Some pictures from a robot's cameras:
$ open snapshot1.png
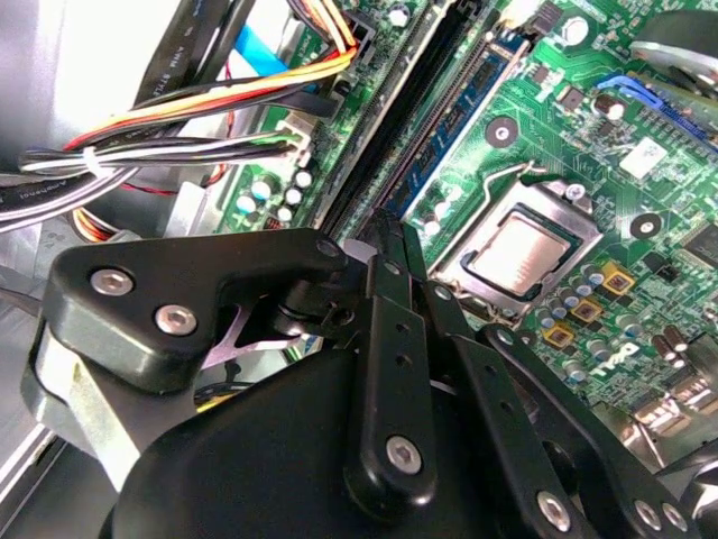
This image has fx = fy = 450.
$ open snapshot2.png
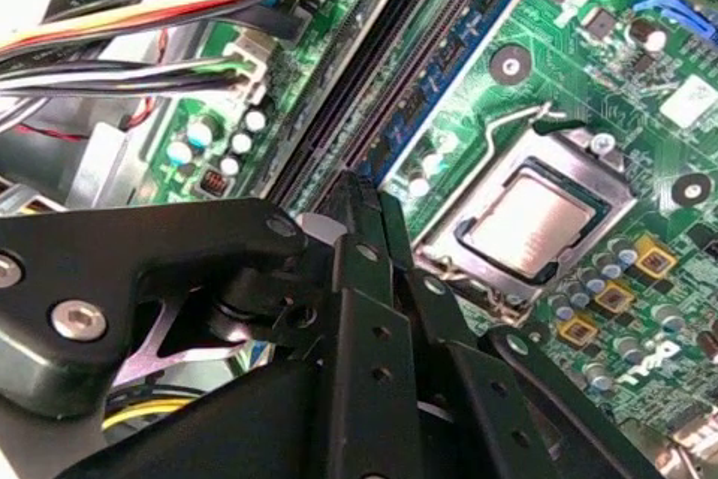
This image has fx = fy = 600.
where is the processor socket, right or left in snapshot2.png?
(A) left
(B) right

B

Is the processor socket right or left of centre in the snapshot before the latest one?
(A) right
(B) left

A

